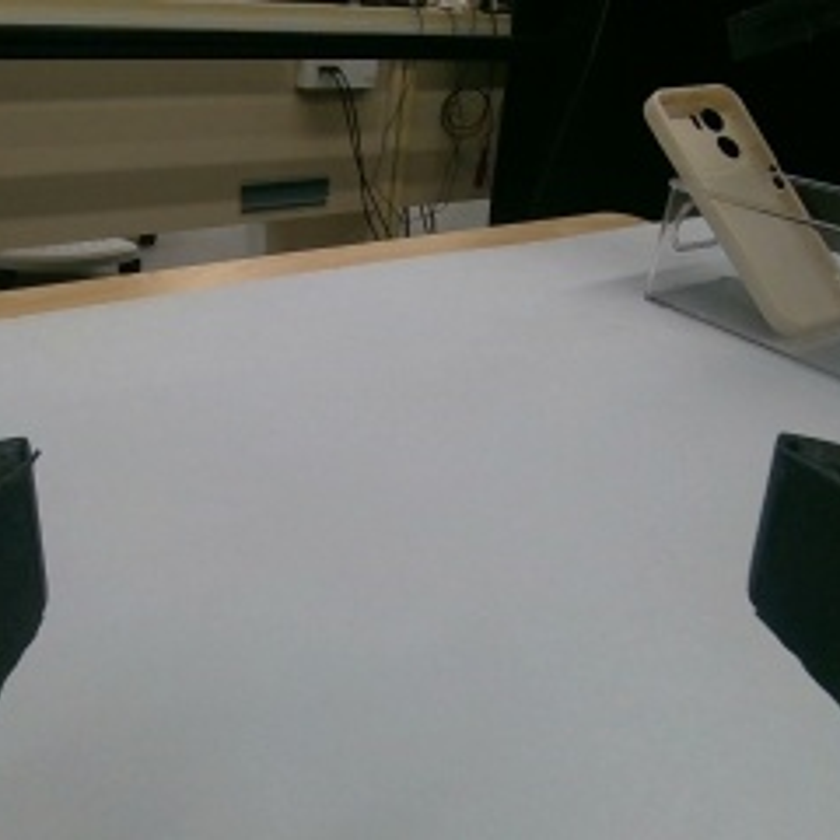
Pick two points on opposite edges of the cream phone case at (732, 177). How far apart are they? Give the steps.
True size ~ 16.9 cm
Edges: (680, 90), (823, 327)
Size in the image = sqrt((823 - 680)**2 + (327 - 90)**2) = 277 px
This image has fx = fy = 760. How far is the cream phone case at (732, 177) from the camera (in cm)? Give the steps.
Distance = focal length * true size / size in the image = 760 * 16.9 / 277 = 46.4 cm
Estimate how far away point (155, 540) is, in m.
0.254
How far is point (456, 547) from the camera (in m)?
0.259
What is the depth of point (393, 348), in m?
0.396
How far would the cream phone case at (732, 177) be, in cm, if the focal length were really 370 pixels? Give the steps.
Distance = focal length * true size / size in the image = 370 * 16.9 / 277 = 22.6 cm
